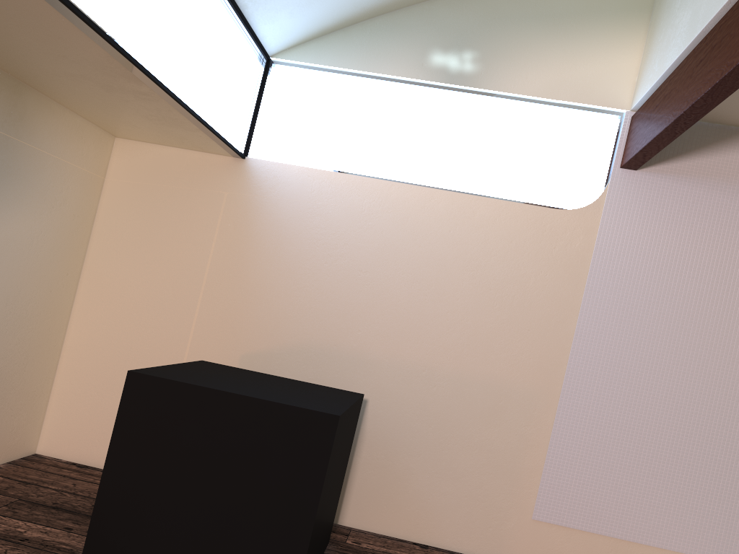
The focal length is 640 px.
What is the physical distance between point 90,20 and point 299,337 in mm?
1954

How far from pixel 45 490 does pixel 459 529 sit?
2.16m

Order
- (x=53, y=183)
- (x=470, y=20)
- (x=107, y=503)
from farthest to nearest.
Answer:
(x=470, y=20)
(x=53, y=183)
(x=107, y=503)

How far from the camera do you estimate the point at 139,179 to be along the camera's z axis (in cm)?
376

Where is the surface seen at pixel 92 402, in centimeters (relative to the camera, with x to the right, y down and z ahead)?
(-161, 58, 372)

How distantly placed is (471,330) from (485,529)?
1081 millimetres

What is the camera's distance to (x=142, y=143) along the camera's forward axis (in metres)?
3.78

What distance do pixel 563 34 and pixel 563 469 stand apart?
7.87 feet

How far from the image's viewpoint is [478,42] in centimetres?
363

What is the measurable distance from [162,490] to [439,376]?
159 centimetres

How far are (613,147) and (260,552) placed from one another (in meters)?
2.73

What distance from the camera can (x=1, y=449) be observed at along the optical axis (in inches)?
135

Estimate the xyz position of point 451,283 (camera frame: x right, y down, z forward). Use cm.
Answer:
(45, -11, 352)

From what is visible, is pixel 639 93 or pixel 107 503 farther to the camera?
pixel 639 93

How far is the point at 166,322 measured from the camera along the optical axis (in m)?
3.69

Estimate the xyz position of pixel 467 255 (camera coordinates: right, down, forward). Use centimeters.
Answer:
(54, -26, 352)

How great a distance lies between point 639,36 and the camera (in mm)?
3529

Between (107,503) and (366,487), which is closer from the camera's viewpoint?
(107,503)

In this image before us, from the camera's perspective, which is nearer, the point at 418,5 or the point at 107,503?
the point at 107,503

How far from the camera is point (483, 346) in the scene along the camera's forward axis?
349 cm

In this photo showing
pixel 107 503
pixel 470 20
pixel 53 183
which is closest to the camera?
pixel 107 503

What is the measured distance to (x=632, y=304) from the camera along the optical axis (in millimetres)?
3407

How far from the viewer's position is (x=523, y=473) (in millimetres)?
3453
